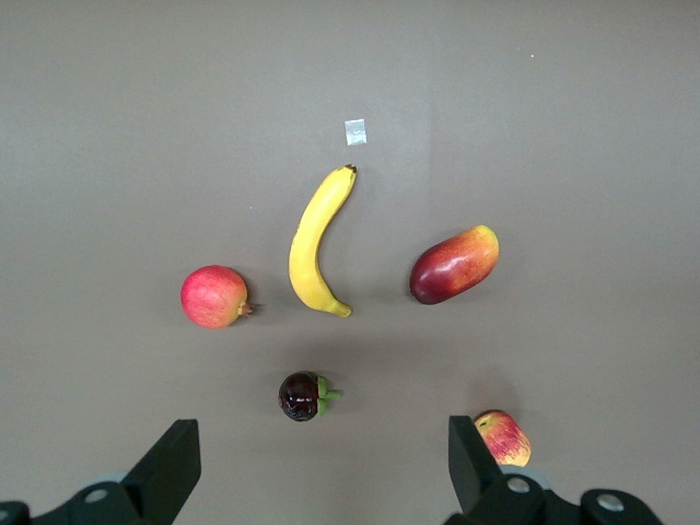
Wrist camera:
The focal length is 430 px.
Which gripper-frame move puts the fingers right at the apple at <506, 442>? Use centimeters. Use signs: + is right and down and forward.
[19.8, 18.2, 33.7]
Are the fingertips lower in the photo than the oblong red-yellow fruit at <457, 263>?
yes
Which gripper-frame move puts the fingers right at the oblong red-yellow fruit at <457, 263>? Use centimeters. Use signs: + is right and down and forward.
[13.0, -3.8, 33.1]
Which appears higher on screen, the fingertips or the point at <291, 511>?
the fingertips
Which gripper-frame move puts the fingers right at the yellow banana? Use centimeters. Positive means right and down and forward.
[-4.4, -0.9, 36.0]
